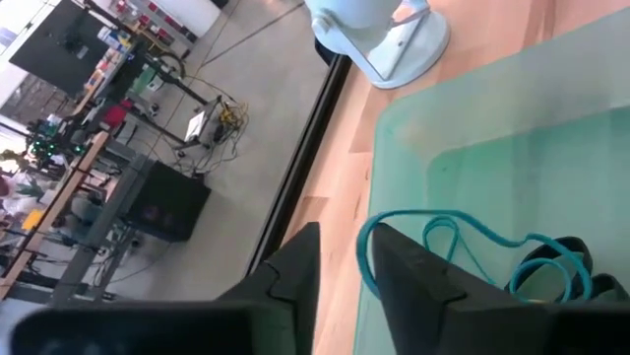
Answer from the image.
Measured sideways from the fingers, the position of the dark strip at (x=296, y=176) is 36mm left.
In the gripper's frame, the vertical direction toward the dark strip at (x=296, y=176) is down.
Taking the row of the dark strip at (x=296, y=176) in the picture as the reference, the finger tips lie below it.
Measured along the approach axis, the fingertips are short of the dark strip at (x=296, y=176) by 262mm.
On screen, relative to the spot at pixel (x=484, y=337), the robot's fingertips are higher.
